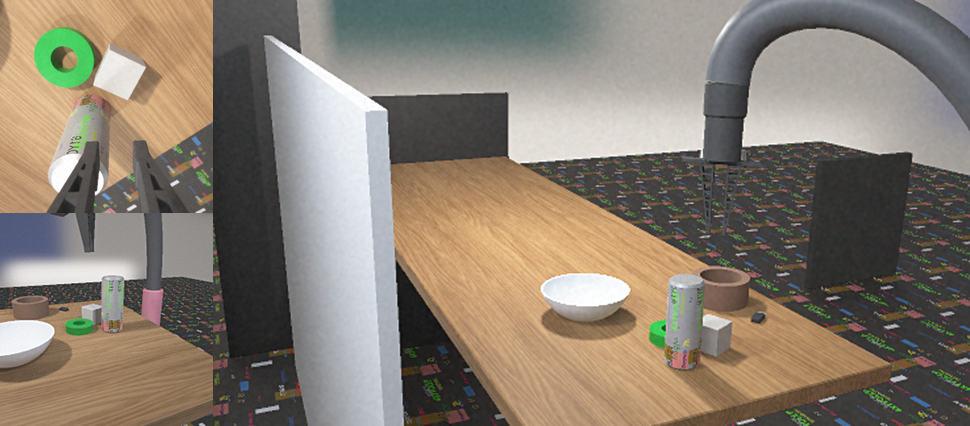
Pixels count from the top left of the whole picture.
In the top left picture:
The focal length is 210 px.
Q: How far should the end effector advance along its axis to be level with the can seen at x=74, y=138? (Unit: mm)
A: About 83 mm.
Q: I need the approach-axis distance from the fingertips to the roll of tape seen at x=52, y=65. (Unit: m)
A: 0.166 m.
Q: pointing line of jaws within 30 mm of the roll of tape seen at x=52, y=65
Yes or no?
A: no
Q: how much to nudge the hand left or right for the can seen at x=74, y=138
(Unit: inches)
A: 1.5 in to the left or so.
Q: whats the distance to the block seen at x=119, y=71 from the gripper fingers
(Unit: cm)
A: The fingertips are 14.2 cm from the block seen at x=119, y=71.
